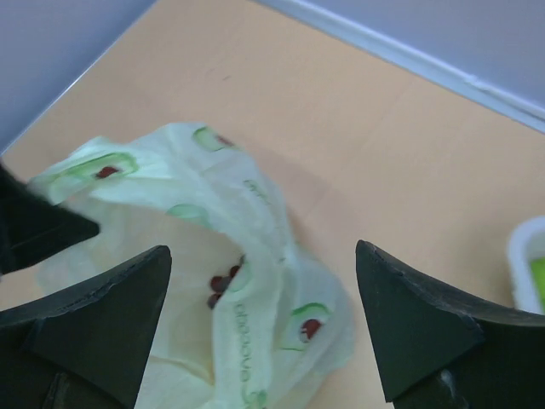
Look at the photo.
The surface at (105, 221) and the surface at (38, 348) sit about 28.8 cm from each other.
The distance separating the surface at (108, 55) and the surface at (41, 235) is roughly 47.6 cm.
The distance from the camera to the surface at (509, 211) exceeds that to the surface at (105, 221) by 8.0 cm.
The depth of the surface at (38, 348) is 6.6 cm.
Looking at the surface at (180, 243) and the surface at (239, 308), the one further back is the surface at (180, 243).
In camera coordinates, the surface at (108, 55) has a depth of 62.9 cm.
